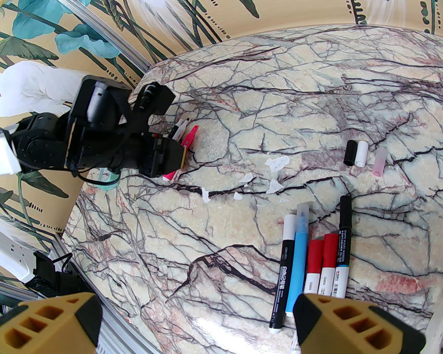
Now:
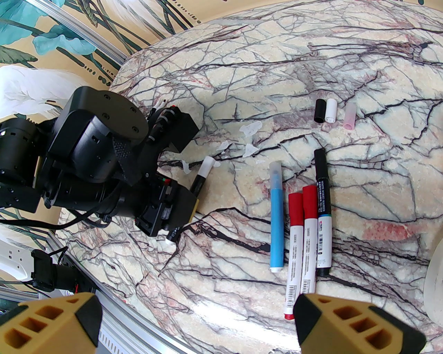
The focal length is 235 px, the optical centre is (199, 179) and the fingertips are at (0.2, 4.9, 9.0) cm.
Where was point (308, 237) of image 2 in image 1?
[323, 286]
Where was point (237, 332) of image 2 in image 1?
out of view
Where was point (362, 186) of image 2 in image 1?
[382, 237]
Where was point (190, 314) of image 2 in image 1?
[194, 343]
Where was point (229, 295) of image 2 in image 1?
[236, 331]
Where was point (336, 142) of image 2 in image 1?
[363, 189]
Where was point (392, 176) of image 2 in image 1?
[412, 229]
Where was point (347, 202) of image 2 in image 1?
[366, 253]
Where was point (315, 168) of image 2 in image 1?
[339, 215]
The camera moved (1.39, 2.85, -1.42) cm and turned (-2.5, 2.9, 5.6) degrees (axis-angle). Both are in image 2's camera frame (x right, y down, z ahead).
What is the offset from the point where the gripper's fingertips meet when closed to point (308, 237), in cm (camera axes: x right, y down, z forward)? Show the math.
In image 1: (323, 286)
Lens distortion: too large to triangulate
Depth ~ 22.1 cm
Right of the camera ~ 11.4 cm
Down from the camera ~ 6.1 cm
From the fingertips = (right, down, depth) - fingertips = (11.4, 6.1, 22.1) - (0.2, 4.9, 9.0) = (11.2, 1.2, 13.1) cm
Is that point where the fingertips would close? no
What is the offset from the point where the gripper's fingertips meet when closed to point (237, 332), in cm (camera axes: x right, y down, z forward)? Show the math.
In image 1: out of view, so can't triangulate
Depth ~ 23.6 cm
Right of the camera ~ 4.6 cm
Down from the camera ~ 18.9 cm
From the fingertips = (right, down, depth) - fingertips = (4.6, 18.9, 23.6) - (0.2, 4.9, 9.0) = (4.4, 14.0, 14.6) cm
Is that point where the fingertips would close? no
